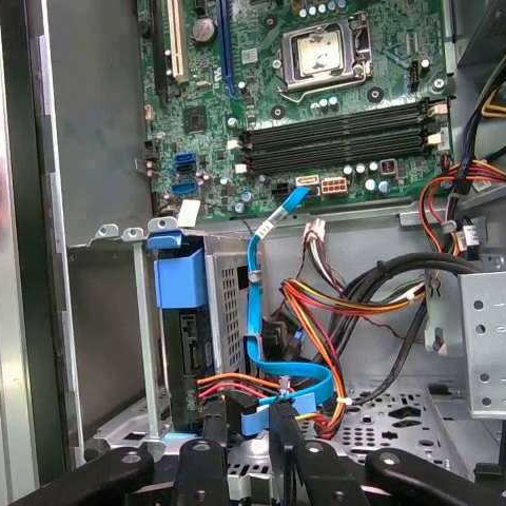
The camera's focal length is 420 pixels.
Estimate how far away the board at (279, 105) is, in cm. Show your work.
Actual size ≈ 24.2 cm
Edge pixels: (146, 114), (443, 96)
Apparent size = √((443 - 146)² + (114 - 96)²) = 298 px
Depth = focal length · actual size / apparent size = 420 · 24.2 / 298 = 34.1 cm
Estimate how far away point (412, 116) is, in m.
0.307
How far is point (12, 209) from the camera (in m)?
0.456
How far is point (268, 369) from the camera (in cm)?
25.9
